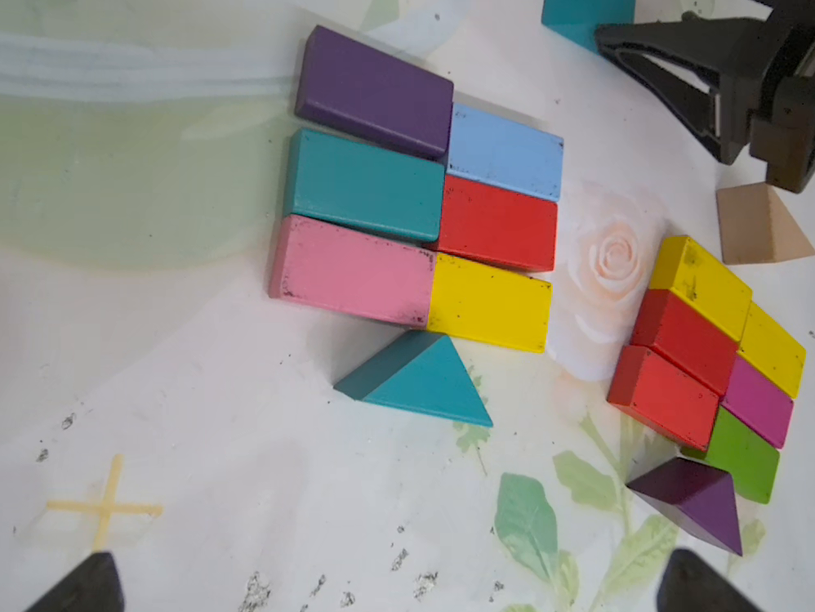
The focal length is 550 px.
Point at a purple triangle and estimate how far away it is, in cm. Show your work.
Location: (696, 498)
Opposite edges: (680, 527), (709, 465)
Size in the image = √((709 − 680)² + (527 − 465)²) = 68 px
Actual size ≈ 3.2 cm
Distance from the camera = focal length × actual size ÷ size in the image = 550 × 3.2 ÷ 68 = 25.9 cm
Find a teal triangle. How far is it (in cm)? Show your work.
Location: (425, 382)
Opposite edges: (412, 411), (428, 331)
Size in the image = √((428 − 412)² + (411 − 331)²) = 82 px
Actual size ≈ 2.8 cm
Distance from the camera = focal length × actual size ÷ size in the image = 550 × 2.8 ÷ 82 = 18.8 cm
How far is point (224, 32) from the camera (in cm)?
20.0
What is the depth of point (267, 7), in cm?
20.7
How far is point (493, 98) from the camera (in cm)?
25.3
